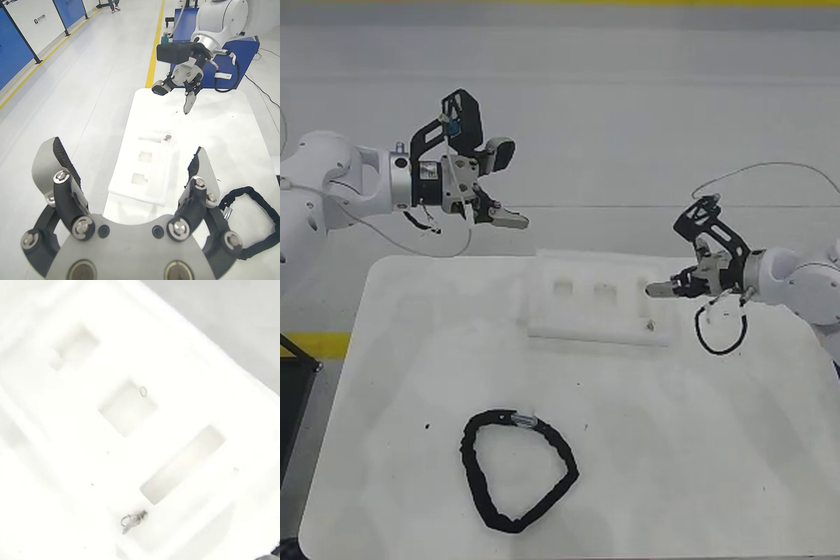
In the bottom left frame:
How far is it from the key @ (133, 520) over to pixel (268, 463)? roughly 14.2 cm
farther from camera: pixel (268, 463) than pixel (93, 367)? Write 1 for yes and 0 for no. 0
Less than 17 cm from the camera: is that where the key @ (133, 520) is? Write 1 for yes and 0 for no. 0
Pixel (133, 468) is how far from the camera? roughly 31.2 cm
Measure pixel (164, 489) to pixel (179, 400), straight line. roughly 9.3 cm
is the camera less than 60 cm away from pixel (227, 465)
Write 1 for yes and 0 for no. 1
